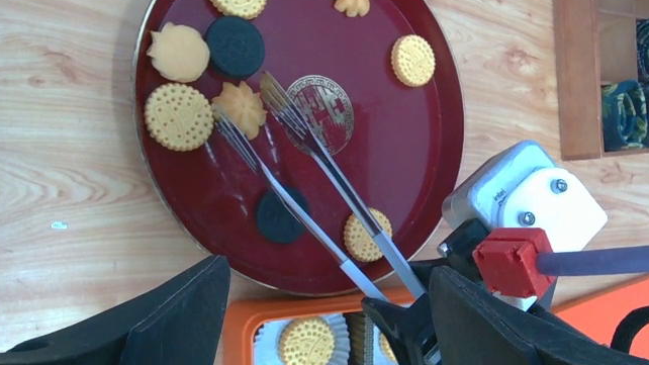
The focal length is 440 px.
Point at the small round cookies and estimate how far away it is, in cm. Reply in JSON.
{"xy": [179, 116], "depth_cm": 31.1}
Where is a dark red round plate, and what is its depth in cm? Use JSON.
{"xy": [398, 161], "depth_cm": 42.1}
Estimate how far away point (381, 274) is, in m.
0.386
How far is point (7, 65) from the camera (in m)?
0.274
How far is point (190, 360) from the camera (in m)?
0.112
